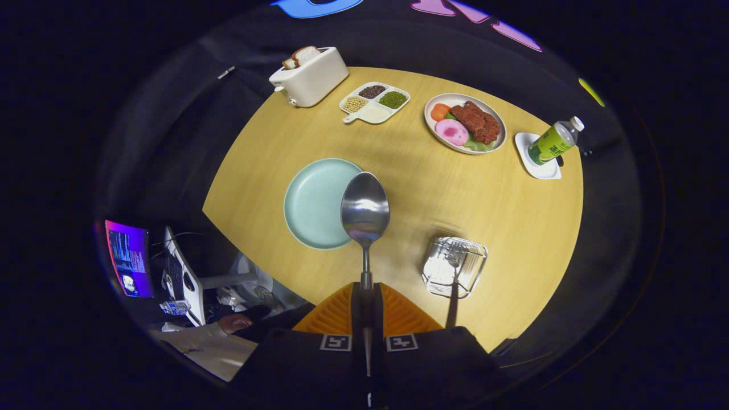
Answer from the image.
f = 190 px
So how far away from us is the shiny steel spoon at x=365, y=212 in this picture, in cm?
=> It's roughly 14.2 cm from the lens.
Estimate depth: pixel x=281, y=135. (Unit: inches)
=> I'd say 18.3 in.
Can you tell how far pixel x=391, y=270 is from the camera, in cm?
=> Maybe 34.4 cm.
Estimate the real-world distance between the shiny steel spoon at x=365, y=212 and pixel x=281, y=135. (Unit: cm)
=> I'd say 48.9 cm.
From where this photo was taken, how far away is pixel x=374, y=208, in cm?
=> Approximately 14.3 cm.
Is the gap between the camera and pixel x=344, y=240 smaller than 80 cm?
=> yes
